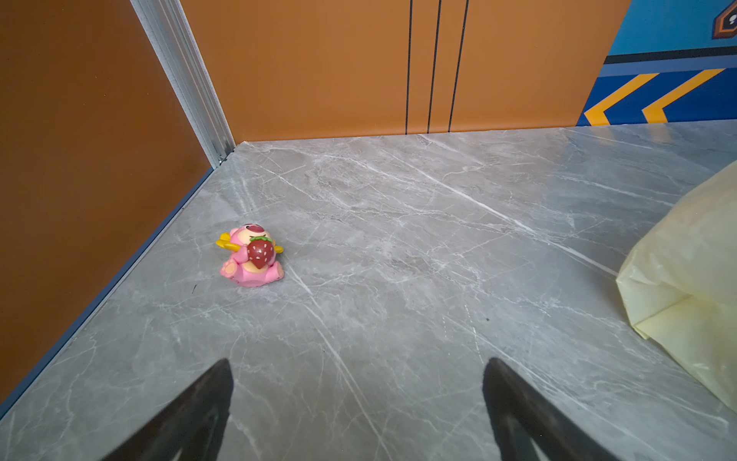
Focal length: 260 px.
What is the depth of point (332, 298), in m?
0.215
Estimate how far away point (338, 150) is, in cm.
40.0
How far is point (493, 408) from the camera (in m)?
0.084
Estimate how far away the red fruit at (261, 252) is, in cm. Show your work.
True size ≈ 2.3 cm
Edge pixels: (259, 237), (263, 266)
Size in the image = √((263 - 259)² + (266 - 237)²) = 29 px
Depth = focal length · true size / size in the image = 260 · 2.3 / 29 = 20.6 cm
